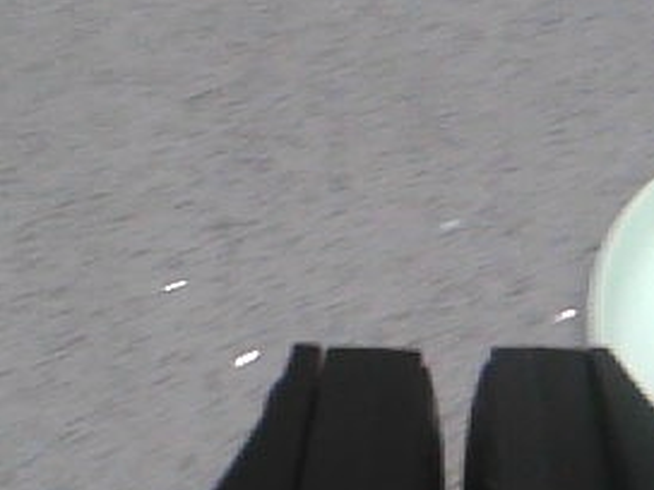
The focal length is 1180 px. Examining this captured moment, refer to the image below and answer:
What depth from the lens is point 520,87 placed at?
44.6 cm

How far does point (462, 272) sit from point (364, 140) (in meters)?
0.070

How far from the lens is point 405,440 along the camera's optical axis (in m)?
0.099

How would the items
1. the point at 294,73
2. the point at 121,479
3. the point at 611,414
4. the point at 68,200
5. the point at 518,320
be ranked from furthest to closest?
the point at 294,73, the point at 68,200, the point at 518,320, the point at 121,479, the point at 611,414

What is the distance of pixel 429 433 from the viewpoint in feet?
0.334

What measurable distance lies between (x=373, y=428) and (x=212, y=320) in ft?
0.947

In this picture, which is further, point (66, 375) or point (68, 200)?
point (68, 200)

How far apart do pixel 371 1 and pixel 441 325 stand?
16.5cm

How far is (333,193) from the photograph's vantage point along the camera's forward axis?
41.8 centimetres

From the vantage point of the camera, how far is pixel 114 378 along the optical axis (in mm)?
376

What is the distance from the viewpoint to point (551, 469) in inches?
3.75

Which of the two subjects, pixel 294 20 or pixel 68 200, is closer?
pixel 68 200

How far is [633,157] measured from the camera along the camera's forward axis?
418 mm

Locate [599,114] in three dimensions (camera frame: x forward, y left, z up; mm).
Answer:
(434, -102, 49)

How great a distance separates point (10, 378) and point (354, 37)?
0.186 m

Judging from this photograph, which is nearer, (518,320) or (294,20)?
(518,320)

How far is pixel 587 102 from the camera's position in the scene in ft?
1.436

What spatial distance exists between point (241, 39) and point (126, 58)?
45mm

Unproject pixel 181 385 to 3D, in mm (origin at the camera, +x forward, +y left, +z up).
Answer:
(372, 44, -42)

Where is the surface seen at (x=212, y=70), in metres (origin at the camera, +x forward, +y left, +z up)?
(0.462, 0.044, 0.068)

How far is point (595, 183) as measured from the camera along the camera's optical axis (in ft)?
1.350

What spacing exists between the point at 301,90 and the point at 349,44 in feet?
0.102

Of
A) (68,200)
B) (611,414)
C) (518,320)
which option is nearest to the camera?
(611,414)
